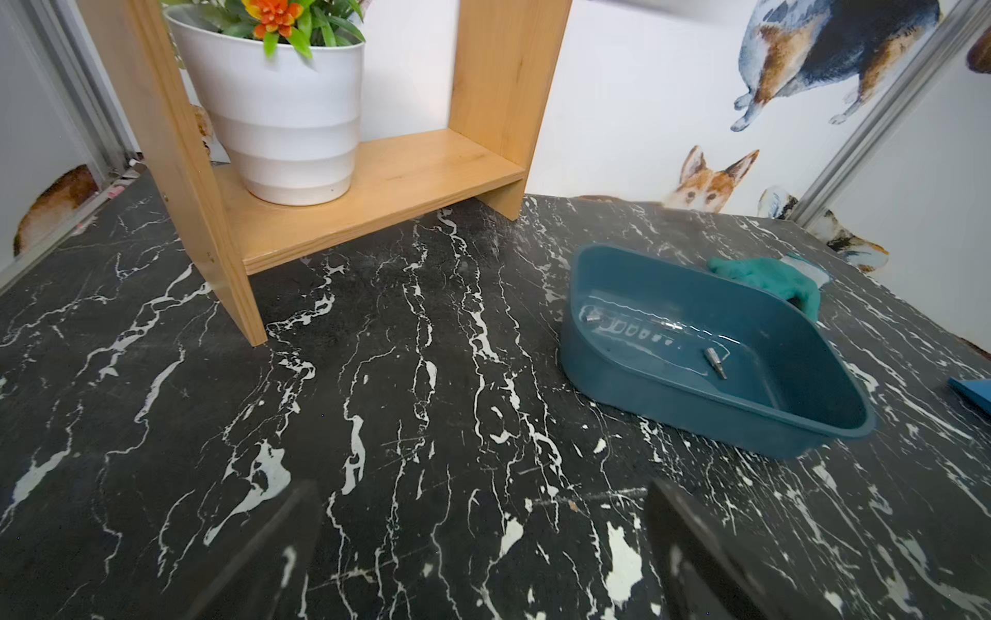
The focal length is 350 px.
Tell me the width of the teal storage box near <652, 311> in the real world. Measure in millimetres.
The teal storage box near <652, 311>: about 242 millimetres.
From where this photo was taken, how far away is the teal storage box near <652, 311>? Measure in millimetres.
About 397 millimetres from the camera.
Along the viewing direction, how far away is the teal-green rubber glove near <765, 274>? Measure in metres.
Somewhere near 0.489 metres.
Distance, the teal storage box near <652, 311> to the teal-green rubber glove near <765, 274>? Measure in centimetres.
That's roughly 23.0 centimetres.
